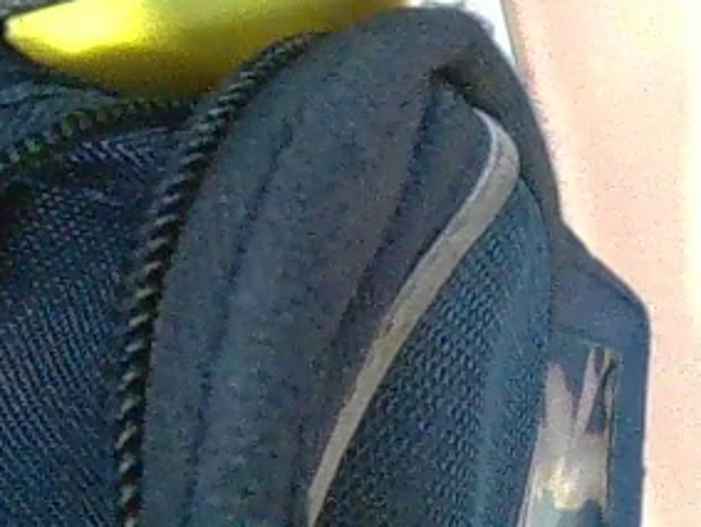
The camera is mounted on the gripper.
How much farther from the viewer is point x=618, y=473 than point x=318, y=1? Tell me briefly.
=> Point x=618, y=473 sits deeper in the scene than point x=318, y=1, by 25.1cm.
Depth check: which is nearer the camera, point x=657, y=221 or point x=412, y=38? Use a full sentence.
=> In the comparison between point x=657, y=221 and point x=412, y=38, the closer to the camera is point x=412, y=38.
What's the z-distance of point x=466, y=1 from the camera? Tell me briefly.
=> In this image, the depth of point x=466, y=1 is roughly 50.8cm.
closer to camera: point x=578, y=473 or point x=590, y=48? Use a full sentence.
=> In this photo, of point x=578, y=473 and point x=590, y=48, the one closer to the camera is point x=578, y=473.
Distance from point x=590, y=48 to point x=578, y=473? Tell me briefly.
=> Measured in 3D, the distance from point x=578, y=473 to point x=590, y=48 is 31.2cm.
